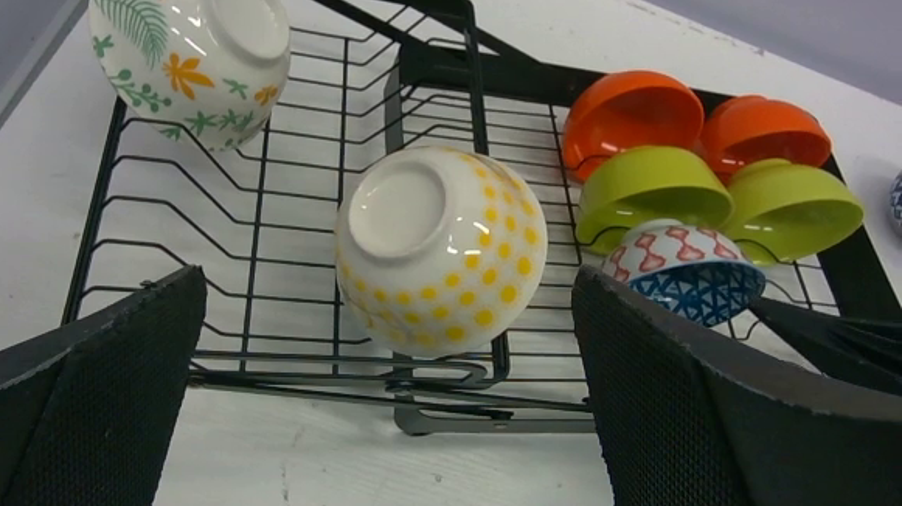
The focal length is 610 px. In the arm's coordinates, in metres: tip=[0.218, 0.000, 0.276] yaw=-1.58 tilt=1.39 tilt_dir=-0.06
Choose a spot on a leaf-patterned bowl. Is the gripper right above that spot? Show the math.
Leaf-patterned bowl: at (190, 30)
Going straight down, the gripper lands at: (283, 467)
Offset right in the image: about -0.075 m
Offset up in the image: about 0.154 m
Image right, in the arm's axes = (cos(yaw), sin(yaw)) = (cos(-1.58), sin(-1.58)) = (-0.009, -1.000)
Image up, in the arm's axes = (-sin(yaw), cos(yaw)) = (1.000, -0.009)
Move = offset right * image right + offset up * image up = -0.075 * (-0.009, -1.000) + 0.154 * (1.000, -0.009) = (0.155, 0.074) m
New position = tip + move = (0.218, 0.000) + (0.155, 0.074) = (0.373, 0.074) m
Distance to move = sqrt(0.155^2 + 0.074^2) = 0.172 m
Lined up (within 0.02 m)? 0.172 >= 0.02, so no
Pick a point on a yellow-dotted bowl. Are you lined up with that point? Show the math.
Yellow-dotted bowl: at (441, 227)
Going straight down, the gripper lands at: (283, 467)
Offset right in the image: about 0.042 m
Offset up in the image: about 0.071 m
Image right, in the arm's axes = (cos(yaw), sin(yaw)) = (cos(-1.58), sin(-1.58)) = (-0.009, -1.000)
Image up, in the arm's axes = (-sin(yaw), cos(yaw)) = (1.000, -0.009)
Move = offset right * image right + offset up * image up = 0.042 * (-0.009, -1.000) + 0.071 * (1.000, -0.009) = (0.071, -0.043) m
New position = tip + move = (0.218, 0.000) + (0.071, -0.043) = (0.289, -0.043) m
Distance to move = sqrt(0.071^2 + (-0.043)^2) = 0.083 m
Lined up (within 0.02 m)? 0.083 >= 0.02, so no
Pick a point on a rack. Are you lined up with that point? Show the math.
Rack: at (396, 69)
Going straight down, the gripper lands at: (283, 467)
Offset right in the image: about 0.048 m
Offset up in the image: about 0.267 m
Image right, in the arm's axes = (cos(yaw), sin(yaw)) = (cos(-1.58), sin(-1.58)) = (-0.009, -1.000)
Image up, in the arm's axes = (-sin(yaw), cos(yaw)) = (1.000, -0.009)
Move = offset right * image right + offset up * image up = 0.048 * (-0.009, -1.000) + 0.267 * (1.000, -0.009) = (0.267, -0.050) m
New position = tip + move = (0.218, 0.000) + (0.267, -0.050) = (0.485, -0.050) m
Distance to move = sqrt(0.267^2 + (-0.050)^2) = 0.272 m
Lined up (within 0.02 m)? 0.272 >= 0.02, so no
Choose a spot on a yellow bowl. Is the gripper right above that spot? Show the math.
Yellow bowl: at (648, 182)
Going straight down, the gripper lands at: (283, 467)
Offset right in the image: about 0.215 m
Offset up in the image: about 0.172 m
Image right, in the arm's axes = (cos(yaw), sin(yaw)) = (cos(-1.58), sin(-1.58)) = (-0.009, -1.000)
Image up, in the arm's axes = (-sin(yaw), cos(yaw)) = (1.000, -0.009)
Move = offset right * image right + offset up * image up = 0.215 * (-0.009, -1.000) + 0.172 * (1.000, -0.009) = (0.170, -0.217) m
New position = tip + move = (0.218, 0.000) + (0.170, -0.217) = (0.388, -0.217) m
Distance to move = sqrt(0.170^2 + (-0.217)^2) = 0.276 m
Lined up (within 0.02 m)? 0.276 >= 0.02, so no
